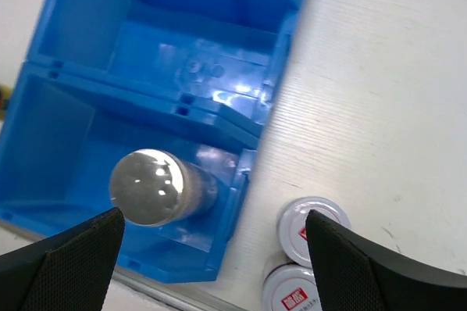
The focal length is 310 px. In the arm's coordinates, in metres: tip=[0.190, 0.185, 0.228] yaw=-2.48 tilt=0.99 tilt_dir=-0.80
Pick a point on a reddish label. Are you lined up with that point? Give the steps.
Reddish label: pixel (298, 295)
Where the gripper would land if lowered straight down: (252, 214)
Error right in the image ≈ 0.048 m
Error up in the image ≈ -0.067 m
Image right, in the arm's axes = (cos(yaw), sin(yaw)) = (cos(-2.48), sin(-2.48)) = (-0.789, -0.614)
Image up, in the arm's axes = (-sin(yaw), cos(yaw)) = (0.614, -0.789)
Move = error right × image right + error up × image up = 0.048 × (-0.789, -0.614) + (-0.067) × (0.614, -0.789) = (-0.079, 0.023) m
New position = tip + move = (0.190, 0.185) + (-0.079, 0.023) = (0.111, 0.208) m
Length of the move = √((-0.079)² + 0.023²) = 0.082 m
Lined up (within 0.02 m)? 0.082 ≥ 0.02, so no
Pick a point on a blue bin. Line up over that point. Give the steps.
Blue bin: pixel (175, 72)
Where the gripper would land if lowered straight down: (252, 214)
Error right in the image ≈ -0.096 m
Error up in the image ≈ 0.178 m
Image right, in the arm's axes = (cos(yaw), sin(yaw)) = (cos(-2.48), sin(-2.48)) = (-0.789, -0.614)
Image up, in the arm's axes = (-sin(yaw), cos(yaw)) = (0.614, -0.789)
Move = error right × image right + error up × image up = -0.096 × (-0.789, -0.614) + 0.178 × (0.614, -0.789) = (0.185, -0.081) m
New position = tip + move = (0.190, 0.185) + (0.185, -0.081) = (0.375, 0.104) m
Length of the move = √(0.185² + (-0.081)²) = 0.202 m
Lined up before moving (within 0.02 m)? 0.202 ≥ 0.02, so no
